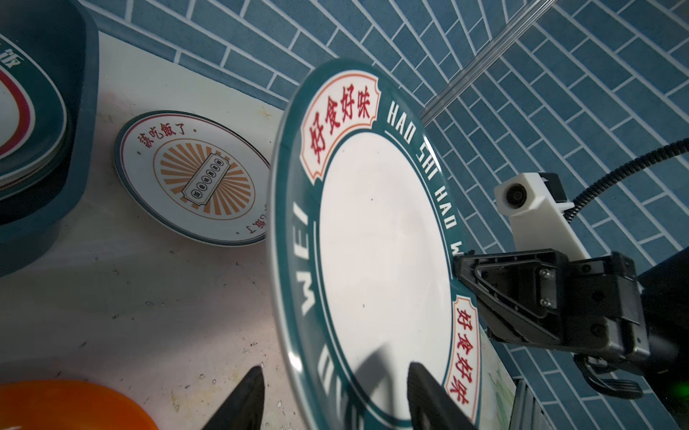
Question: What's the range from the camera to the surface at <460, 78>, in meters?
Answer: 0.699 m.

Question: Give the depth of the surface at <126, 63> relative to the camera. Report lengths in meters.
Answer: 0.304 m.

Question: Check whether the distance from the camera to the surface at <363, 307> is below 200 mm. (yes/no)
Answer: Yes.

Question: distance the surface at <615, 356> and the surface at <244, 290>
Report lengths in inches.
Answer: 11.1 in.

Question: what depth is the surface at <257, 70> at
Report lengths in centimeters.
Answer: 44.8 cm.

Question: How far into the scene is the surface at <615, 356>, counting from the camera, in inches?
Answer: 5.3 in.

